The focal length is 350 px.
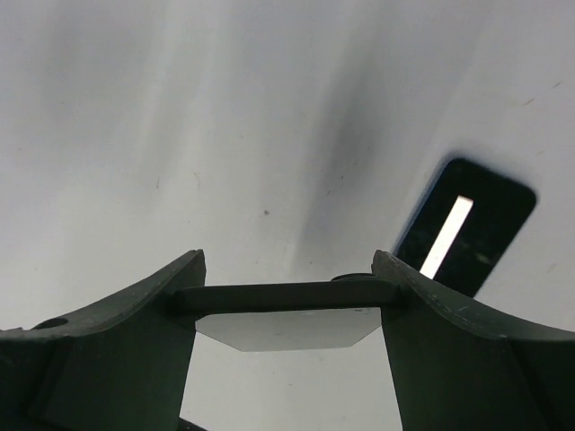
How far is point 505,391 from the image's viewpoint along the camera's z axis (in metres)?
0.060

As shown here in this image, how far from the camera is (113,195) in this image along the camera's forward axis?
0.332 meters

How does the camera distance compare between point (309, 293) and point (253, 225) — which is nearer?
point (309, 293)

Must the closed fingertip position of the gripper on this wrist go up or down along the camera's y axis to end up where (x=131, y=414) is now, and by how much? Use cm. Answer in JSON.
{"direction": "down", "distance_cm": 3.0}

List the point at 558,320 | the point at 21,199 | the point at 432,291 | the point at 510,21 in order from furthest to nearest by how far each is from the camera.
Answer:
the point at 21,199, the point at 558,320, the point at 510,21, the point at 432,291

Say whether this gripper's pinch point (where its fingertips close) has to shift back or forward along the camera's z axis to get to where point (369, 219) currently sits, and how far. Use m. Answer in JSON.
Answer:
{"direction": "forward", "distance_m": 0.138}

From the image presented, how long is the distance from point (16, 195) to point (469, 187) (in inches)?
16.69

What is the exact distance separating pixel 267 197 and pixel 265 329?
0.180 m

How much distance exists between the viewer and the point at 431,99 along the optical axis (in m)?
0.259

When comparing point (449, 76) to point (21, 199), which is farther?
point (21, 199)

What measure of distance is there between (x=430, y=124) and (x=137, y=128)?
0.247 metres

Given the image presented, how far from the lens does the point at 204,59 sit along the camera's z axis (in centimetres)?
28.7

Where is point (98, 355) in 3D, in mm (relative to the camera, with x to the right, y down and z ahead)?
(-37, 26, 67)

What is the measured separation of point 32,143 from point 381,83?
12.96 inches

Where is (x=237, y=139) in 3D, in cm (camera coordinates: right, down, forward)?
(-4.5, -6.6, 29.6)

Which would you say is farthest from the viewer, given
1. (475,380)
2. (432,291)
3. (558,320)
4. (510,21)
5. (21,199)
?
(21,199)

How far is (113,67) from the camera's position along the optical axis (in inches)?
12.00

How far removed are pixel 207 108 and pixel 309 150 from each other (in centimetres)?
9.4

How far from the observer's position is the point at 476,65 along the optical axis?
248mm

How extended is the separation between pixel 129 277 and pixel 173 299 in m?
0.275

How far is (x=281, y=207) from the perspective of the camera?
0.300 m

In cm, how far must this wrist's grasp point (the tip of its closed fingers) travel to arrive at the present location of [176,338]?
5.6

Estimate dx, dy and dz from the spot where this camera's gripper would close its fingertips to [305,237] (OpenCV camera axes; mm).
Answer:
(13, 0, 152)

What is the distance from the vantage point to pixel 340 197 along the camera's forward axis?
288mm

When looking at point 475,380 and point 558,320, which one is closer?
point 475,380

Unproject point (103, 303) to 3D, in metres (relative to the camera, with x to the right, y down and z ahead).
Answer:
(-0.048, 0.022, 0.090)

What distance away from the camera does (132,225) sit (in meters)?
0.334
